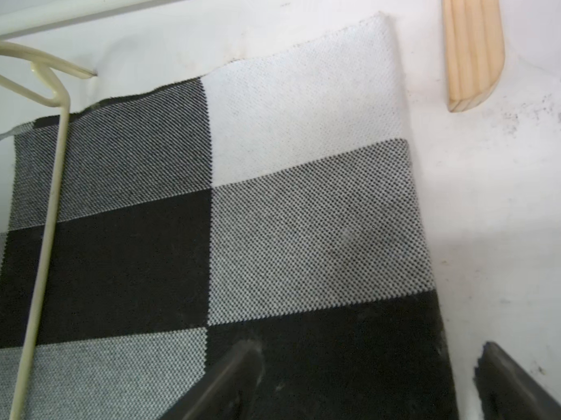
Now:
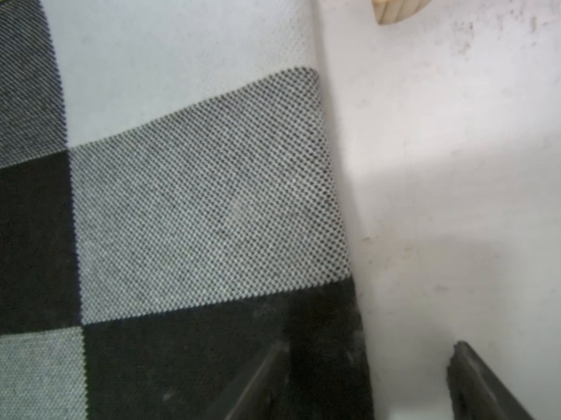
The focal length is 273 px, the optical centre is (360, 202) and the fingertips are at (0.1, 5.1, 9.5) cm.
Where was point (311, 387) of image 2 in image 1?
[406, 378]
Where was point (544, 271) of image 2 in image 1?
out of view
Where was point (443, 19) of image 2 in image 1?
[496, 111]
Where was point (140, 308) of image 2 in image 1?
[260, 311]
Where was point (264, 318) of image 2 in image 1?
[366, 320]
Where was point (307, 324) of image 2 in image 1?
[402, 325]
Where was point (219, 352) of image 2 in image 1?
[327, 349]
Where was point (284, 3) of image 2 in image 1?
[388, 97]
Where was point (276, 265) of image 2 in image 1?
[376, 279]
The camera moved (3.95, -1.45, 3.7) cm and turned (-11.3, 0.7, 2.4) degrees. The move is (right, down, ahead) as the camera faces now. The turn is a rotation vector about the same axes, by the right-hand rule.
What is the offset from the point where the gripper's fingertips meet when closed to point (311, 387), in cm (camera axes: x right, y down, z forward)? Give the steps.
In image 1: (406, 378)
Lens distortion: small
Corrected for the turn = (406, 378) rotated by (11.3, -0.7, -2.4) degrees = (404, 308)
Parallax in x = 404 - 311 = 93 px
Pixels from centre = 404 - 360 = 44 px
Depth = (focal length · move right - pixels from centre · move ahead) / parallax = (273 · 3.95 - 44 · 3.7) / 93 = (1078.35 - 162.8) / 93 = 915.55 / 93 = 9.8 cm
Right of the camera ≈ -1.8 cm
Down from the camera ≈ 6.3 cm
From the fingertips = (right, down, depth) - fingertips = (-1.8, 6.3, 9.8) - (0.1, 5.1, 9.5) = (-1.9, 1.2, 0.3) cm
If I closed now, would that point be between the fingertips? maybe
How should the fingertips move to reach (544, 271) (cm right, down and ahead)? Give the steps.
In image 1: out of view, so can't triangulate
Depth by eye ≈ 9.3 cm
Right of the camera ≈ 6.3 cm
Down from the camera ≈ 2.2 cm
From the fingertips = (right, down, depth) - fingertips = (6.3, 2.2, 9.3) - (0.1, 5.1, 9.5) = (6.2, -2.9, -0.2) cm
If I closed now, would that point be between the fingertips? no
